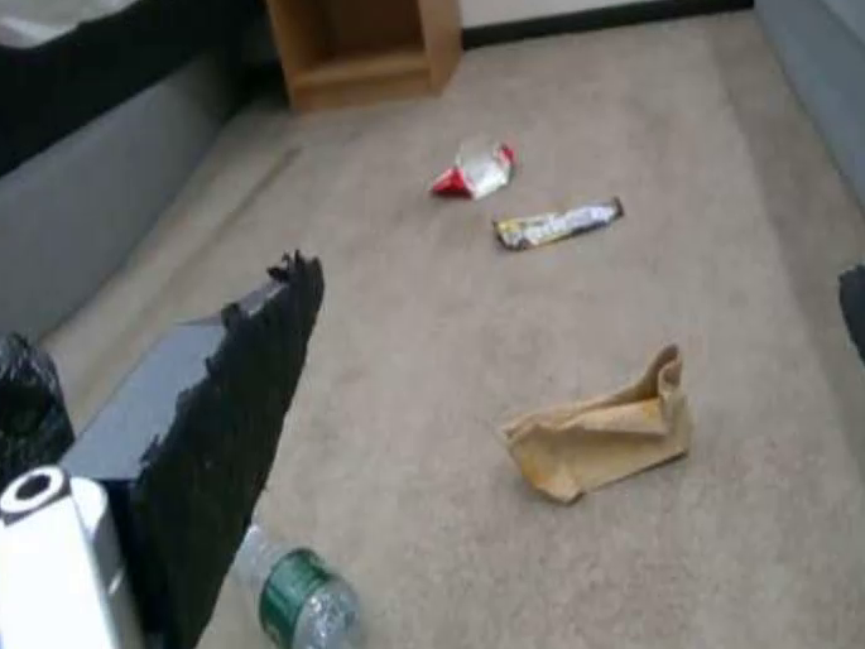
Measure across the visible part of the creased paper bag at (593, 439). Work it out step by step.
Physical size ~ 16.8 cm
Edge pixels: (522, 474), (685, 395)
Size in pixels = sqrt((685 - 522)**2 + (474 - 395)**2) = 181 px
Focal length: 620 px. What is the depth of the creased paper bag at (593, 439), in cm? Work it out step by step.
Depth = focal length * physical size / size in pixels = 620 * 16.8 / 181 = 57.5 cm
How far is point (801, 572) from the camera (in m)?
0.500
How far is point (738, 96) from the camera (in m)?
1.251
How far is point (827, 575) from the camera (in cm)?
49.5
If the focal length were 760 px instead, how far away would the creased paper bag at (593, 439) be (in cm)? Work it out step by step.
Depth = focal length * physical size / size in pixels = 760 * 16.8 / 181 = 70.5 cm
